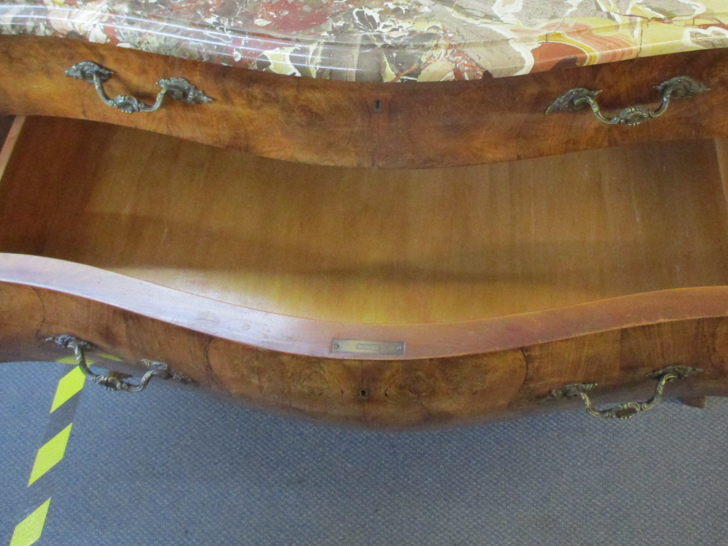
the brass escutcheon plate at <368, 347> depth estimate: 45.3 in
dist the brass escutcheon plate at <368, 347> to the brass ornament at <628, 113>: 14.7 in
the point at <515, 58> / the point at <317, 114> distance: 9.5 in
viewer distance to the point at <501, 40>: 44.9 in
